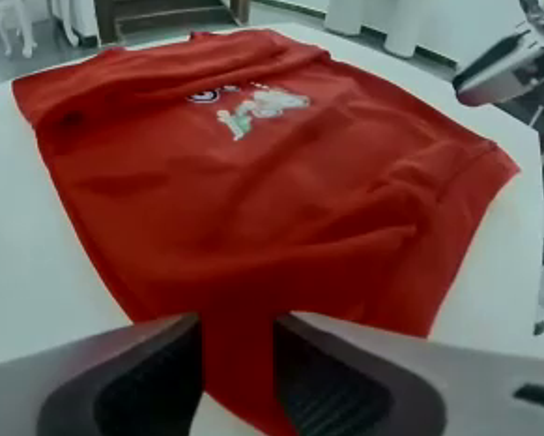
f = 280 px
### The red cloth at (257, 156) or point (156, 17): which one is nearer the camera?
The red cloth at (257, 156)

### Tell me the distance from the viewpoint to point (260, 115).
10.6 inches

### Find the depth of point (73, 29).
61.2 inches

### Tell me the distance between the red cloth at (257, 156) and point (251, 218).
2.5 inches

